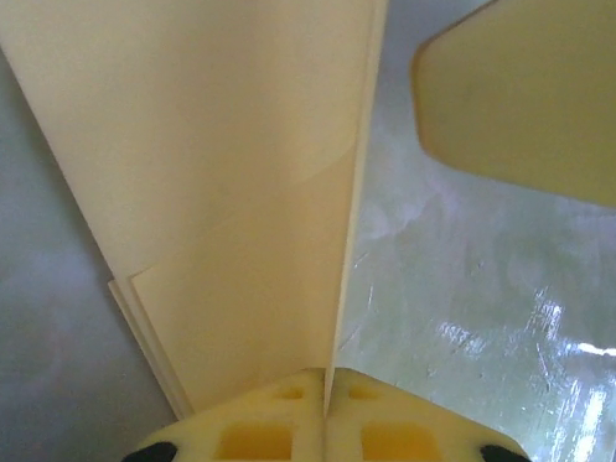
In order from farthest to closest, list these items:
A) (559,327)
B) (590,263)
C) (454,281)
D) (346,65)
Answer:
(590,263)
(559,327)
(454,281)
(346,65)

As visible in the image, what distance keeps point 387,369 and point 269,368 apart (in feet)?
0.114

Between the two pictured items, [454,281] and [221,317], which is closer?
[221,317]

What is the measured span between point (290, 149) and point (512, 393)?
0.112 meters

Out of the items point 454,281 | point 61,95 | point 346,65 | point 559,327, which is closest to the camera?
point 61,95

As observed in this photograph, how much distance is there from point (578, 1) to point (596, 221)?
0.644ft

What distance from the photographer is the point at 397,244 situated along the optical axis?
121mm

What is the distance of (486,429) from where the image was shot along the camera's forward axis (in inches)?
2.72

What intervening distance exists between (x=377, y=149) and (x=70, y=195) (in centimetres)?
7.0

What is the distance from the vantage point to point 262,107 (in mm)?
94

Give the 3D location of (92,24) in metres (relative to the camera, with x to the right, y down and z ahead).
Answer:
(-0.033, -0.032, 0.074)

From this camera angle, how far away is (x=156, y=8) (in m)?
0.081

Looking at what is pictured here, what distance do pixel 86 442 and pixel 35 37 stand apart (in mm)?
59

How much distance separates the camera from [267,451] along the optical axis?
7.4 centimetres

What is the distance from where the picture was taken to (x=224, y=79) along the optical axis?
8.9 cm

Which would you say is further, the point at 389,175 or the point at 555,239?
the point at 555,239

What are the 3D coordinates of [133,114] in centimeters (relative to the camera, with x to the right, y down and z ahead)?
(-2.8, -1.9, 7.8)

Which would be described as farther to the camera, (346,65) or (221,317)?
(346,65)

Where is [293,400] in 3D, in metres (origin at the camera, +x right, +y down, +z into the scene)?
(-0.002, 0.027, 0.079)

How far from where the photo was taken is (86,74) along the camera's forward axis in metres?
0.073

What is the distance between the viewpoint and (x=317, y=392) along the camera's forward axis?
81 millimetres

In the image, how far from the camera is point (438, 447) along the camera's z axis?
0.216 feet

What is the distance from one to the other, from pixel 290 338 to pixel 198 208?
3.2 cm
